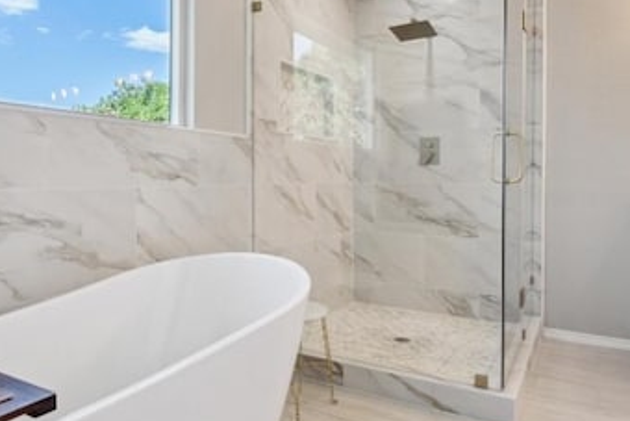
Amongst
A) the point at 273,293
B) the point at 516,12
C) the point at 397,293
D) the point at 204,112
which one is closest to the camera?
the point at 273,293

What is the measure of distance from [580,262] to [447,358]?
3.87 feet

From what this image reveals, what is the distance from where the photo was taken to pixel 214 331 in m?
1.86

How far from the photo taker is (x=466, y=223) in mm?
3120

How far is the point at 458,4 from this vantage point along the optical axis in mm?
2980

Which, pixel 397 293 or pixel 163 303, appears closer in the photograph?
pixel 163 303

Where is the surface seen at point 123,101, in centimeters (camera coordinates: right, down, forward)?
(-79, -45, 199)

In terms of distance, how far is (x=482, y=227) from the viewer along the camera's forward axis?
307 centimetres

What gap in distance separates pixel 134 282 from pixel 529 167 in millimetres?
2494

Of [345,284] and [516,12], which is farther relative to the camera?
[345,284]

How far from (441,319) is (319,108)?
4.94 feet

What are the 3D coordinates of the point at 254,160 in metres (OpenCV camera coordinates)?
(-0.32, -0.27, 2.61)

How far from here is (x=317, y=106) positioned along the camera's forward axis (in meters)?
3.13

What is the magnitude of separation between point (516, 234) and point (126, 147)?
2157mm

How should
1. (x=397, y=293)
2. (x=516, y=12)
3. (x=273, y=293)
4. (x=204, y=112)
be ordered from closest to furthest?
(x=273, y=293) < (x=204, y=112) < (x=516, y=12) < (x=397, y=293)

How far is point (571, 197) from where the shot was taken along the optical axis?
3.10 meters

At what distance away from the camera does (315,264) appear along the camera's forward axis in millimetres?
3126

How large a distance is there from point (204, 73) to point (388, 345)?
5.49ft

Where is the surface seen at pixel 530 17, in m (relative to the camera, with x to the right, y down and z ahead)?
(1.28, -1.15, 3.00)

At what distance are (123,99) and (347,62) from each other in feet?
5.62

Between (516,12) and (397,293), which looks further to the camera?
(397,293)

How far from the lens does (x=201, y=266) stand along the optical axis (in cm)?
192

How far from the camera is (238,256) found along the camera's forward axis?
193cm
